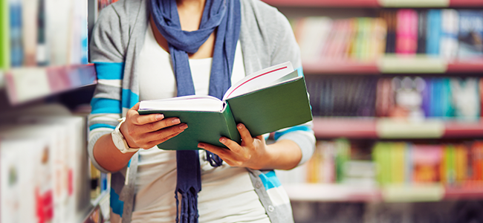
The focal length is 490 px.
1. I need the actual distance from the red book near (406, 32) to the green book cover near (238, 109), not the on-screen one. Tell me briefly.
Best guess: 1.22 metres.
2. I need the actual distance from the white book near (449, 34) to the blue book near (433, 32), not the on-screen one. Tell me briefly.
Best guess: 0.07 metres.
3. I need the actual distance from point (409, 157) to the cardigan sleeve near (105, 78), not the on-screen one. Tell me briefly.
Best guess: 1.37 metres.
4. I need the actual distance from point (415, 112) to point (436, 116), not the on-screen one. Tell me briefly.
Best guess: 0.10 metres.
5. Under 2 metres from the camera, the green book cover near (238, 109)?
yes
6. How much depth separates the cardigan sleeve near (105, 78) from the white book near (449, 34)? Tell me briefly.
Approximately 0.81 metres.
